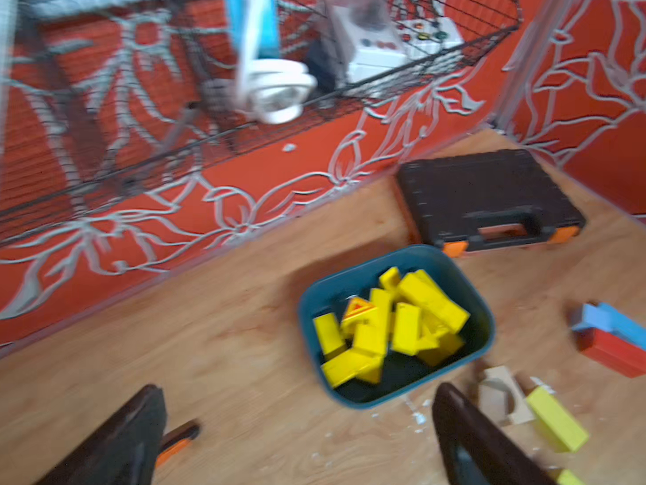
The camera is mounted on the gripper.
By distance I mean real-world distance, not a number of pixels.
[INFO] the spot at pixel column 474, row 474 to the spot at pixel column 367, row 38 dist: 13.1 inches
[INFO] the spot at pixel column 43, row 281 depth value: 16.0 inches
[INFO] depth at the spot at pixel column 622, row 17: 22.6 inches
